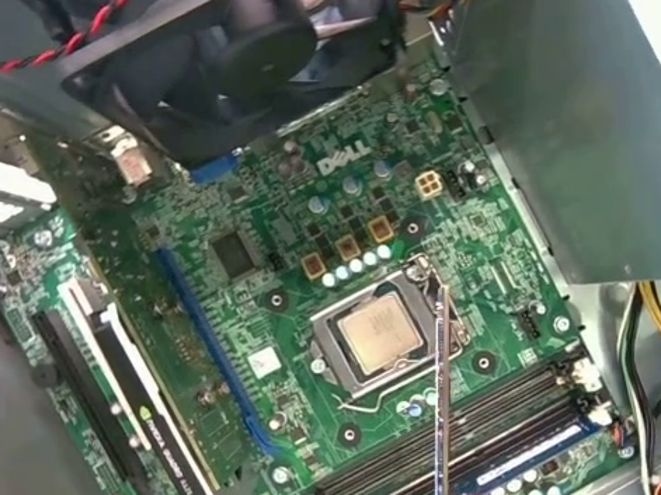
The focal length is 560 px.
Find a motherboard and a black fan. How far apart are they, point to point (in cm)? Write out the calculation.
Motherboard: at (221, 323), depth ≈ 27.1 cm
Black fan: at (221, 56), depth ≈ 16.0 cm
Offset across the image ≈ 8.7 cm
Depth offset = 27.1 − 16.0 = 11.1 cm
Distance = √(offset across the image² + depth offset²) = √(8.7² + 11.1²) = 14.1 cm
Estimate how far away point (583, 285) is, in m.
0.288
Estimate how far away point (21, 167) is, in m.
0.199
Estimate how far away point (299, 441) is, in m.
0.273
